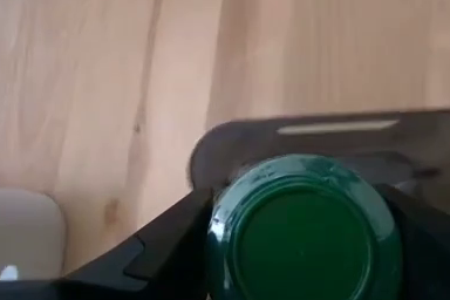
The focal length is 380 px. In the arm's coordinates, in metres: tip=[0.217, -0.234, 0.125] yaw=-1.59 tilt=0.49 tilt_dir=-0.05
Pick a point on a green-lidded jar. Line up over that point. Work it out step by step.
Green-lidded jar: at (305, 240)
Spot straight below the gripper: (287, 205)
Offset right in the picture ≈ 0.001 m
Offset up in the picture ≈ -0.006 m
Picture right, in the arm's axes = (cos(yaw), sin(yaw)) = (cos(-1.59), sin(-1.59)) = (-0.019, -1.000)
Picture up, in the arm's axes = (-sin(yaw), cos(yaw)) = (1.000, -0.019)
Move = offset right × picture right + offset up × picture up = 0.001 × (-0.019, -1.000) + (-0.006) × (1.000, -0.019) = (-0.006, -0.001) m
New position = tip + move = (0.217, -0.234) + (-0.006, -0.001) = (0.211, -0.235) m
Distance to move = √((-0.006)² + (-0.001)²) = 0.006 m
Lined up before the move (within 0.02 m)? 0.006 < 0.02, so yes
